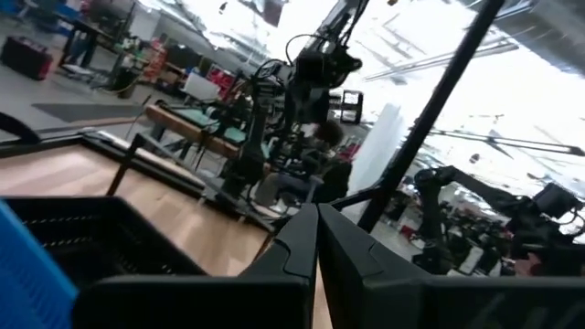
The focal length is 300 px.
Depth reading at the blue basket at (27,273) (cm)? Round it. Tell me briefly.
The estimated depth of the blue basket at (27,273) from the camera is 21 cm.
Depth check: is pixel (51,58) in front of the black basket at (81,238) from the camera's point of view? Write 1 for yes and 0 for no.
0
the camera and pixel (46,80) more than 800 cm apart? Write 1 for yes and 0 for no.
0
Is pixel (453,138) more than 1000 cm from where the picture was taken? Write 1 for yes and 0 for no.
0
